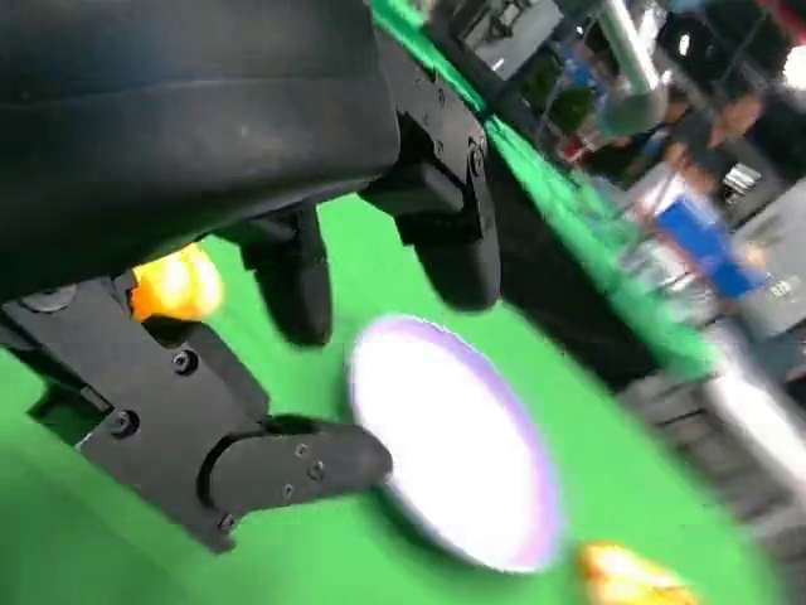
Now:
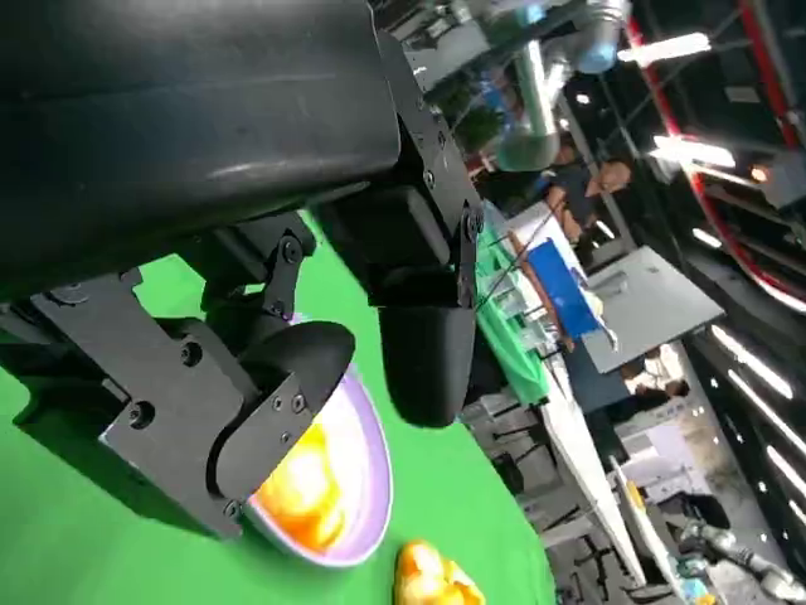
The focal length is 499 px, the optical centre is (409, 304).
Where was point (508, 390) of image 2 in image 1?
[663, 370]
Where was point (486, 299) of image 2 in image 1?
[617, 275]
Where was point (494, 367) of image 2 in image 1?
[640, 347]
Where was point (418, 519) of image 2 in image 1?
[594, 518]
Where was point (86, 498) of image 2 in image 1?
[254, 520]
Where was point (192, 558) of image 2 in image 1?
[362, 574]
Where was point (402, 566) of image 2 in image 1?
[585, 570]
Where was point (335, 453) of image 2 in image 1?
[489, 455]
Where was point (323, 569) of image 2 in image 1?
[497, 573]
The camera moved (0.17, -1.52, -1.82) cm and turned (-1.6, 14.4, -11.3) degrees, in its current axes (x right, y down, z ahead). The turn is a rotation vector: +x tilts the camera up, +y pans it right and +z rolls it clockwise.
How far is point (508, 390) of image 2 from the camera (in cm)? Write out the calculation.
In image 1: (663, 370)
Lens distortion: small
Without the rotation = (663, 370) rotated by (1.6, -14.4, 11.3) degrees = (506, 383)
Disparity in y = 383 - 390 = -7 px, too small to triangulate
Depth by eye ≈ 111.0 cm
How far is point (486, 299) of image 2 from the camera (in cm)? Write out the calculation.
In image 1: (617, 275)
Lens distortion: small
Without the rotation = (617, 275) rotated by (1.6, -14.4, 11.3) degrees = (485, 290)
Disparity in y = 290 - 299 = -9 px, too small to triangulate
Depth by eye ≈ 104.3 cm
